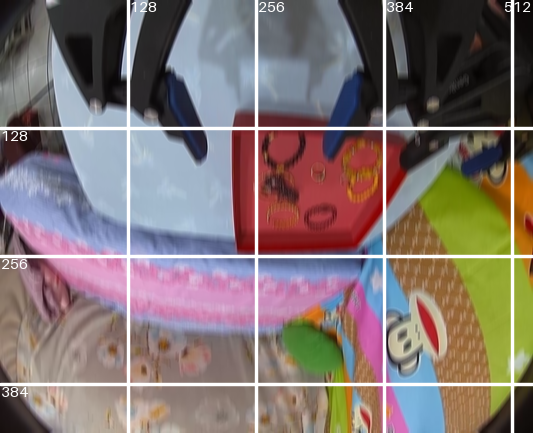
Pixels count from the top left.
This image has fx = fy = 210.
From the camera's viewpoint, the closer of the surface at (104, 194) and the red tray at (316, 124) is the red tray at (316, 124).
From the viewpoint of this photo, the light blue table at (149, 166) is 26.6 centimeters away.
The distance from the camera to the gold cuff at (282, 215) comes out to 37.0 centimeters.
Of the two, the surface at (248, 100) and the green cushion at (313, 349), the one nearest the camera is the surface at (248, 100).
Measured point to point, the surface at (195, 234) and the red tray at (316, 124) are 30.7 centimeters apart.
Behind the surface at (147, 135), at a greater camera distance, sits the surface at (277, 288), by 31.2 centimeters.
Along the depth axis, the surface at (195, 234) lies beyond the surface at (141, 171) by 12.6 centimeters.
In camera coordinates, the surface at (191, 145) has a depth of 9.5 centimeters.
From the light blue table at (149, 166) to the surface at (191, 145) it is 22.0 centimeters.
